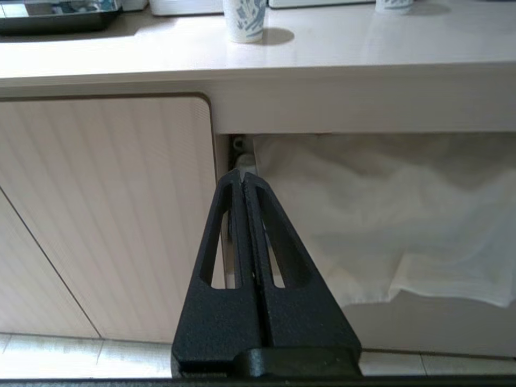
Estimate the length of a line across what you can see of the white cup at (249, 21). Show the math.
Actual size ≈ 5.3 cm
Edge pixels: (226, 21), (263, 21)
Size in the image = 263 − 226 = 37 px
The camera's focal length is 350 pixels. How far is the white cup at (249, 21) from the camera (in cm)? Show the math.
Distance = focal length × actual size / size in the image = 350 × 5.3 / 37 = 50.1 cm
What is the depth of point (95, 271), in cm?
82.3
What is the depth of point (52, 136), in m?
0.557
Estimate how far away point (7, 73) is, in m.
0.507
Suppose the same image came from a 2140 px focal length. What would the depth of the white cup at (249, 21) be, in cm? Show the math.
Distance = focal length × actual size / size in the image = 2140 × 5.3 / 37 = 306.5 cm
